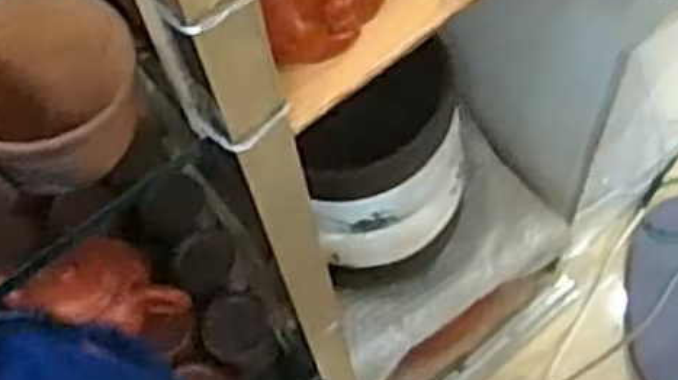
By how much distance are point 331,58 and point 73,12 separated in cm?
12.2

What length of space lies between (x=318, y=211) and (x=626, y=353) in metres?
0.519

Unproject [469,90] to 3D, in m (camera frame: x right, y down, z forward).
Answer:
(0.147, -0.112, 1.101)

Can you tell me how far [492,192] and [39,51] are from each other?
2.102 ft

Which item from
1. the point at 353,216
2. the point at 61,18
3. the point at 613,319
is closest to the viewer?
the point at 61,18

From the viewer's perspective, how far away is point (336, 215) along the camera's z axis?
0.851m

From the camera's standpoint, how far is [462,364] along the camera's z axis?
115.5 cm

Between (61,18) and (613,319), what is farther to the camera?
(613,319)

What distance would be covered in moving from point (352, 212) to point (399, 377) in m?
0.330

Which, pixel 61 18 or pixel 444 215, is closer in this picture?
pixel 61 18

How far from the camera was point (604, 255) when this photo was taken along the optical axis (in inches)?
47.95

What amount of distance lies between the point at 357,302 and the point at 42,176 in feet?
1.908

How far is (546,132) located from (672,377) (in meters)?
0.375

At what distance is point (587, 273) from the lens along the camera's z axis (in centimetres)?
121.5

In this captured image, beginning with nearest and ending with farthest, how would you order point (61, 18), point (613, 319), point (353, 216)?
point (61, 18), point (353, 216), point (613, 319)

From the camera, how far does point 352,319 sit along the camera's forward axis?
975 mm

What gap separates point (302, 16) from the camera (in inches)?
18.22

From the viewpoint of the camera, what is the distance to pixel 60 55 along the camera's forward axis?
18.16 inches

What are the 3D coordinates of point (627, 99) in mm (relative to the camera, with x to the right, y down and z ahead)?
(382, -120, 1294)

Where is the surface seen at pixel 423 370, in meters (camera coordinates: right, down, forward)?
(0.095, 0.199, 1.125)

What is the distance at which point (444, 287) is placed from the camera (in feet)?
3.229

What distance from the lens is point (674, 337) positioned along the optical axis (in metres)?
1.182
